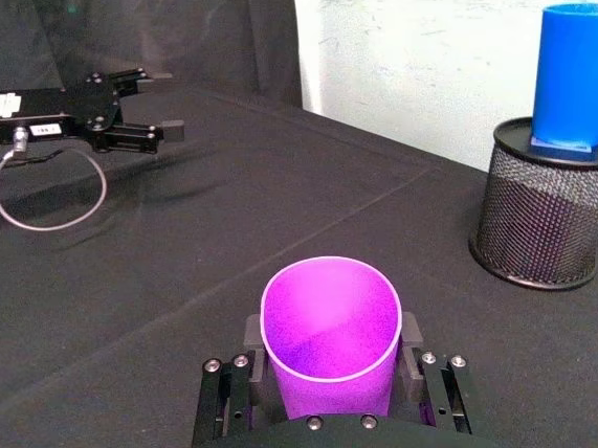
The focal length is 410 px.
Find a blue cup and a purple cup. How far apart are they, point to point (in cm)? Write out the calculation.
Blue cup: at (587, 70), depth ≈ 24.0 cm
Purple cup: at (330, 319), depth ≈ 17.6 cm
Gap in the image plane ≈ 20.0 cm
Depth gap = 24.0 - 17.6 = 6.4 cm
Straight-line distance = √(gap in the image plane² + depth gap²) = √(20.0² + 6.4²) = 21.0 cm
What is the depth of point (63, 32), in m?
0.704
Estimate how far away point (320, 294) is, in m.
0.172
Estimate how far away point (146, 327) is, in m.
0.279
